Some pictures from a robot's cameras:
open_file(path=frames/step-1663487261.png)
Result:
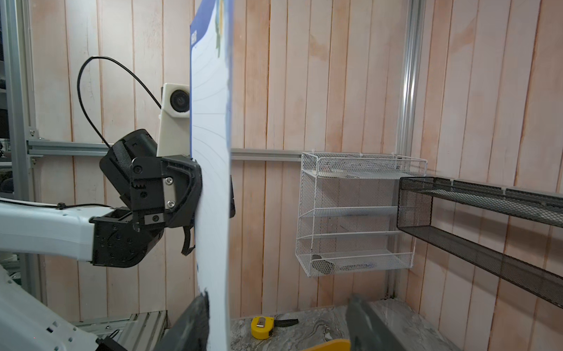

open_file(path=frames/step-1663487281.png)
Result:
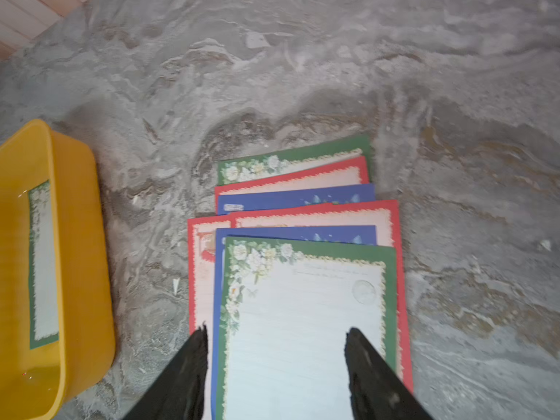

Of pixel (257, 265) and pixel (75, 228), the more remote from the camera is pixel (75, 228).
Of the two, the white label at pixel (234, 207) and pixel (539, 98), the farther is the white label at pixel (234, 207).
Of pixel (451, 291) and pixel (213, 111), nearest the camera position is pixel (451, 291).
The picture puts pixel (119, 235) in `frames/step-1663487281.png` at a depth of 0.35 m.
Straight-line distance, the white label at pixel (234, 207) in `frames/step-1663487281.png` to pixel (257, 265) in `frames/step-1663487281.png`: 0.07 m.
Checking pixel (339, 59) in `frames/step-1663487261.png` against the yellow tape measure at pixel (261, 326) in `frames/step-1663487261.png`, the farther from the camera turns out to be pixel (339, 59) in `frames/step-1663487261.png`.
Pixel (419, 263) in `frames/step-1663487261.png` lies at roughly 0.73 m from the camera.
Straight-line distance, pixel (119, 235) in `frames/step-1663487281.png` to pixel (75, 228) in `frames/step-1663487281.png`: 0.05 m.
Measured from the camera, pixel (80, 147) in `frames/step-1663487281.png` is 0.35 m away.
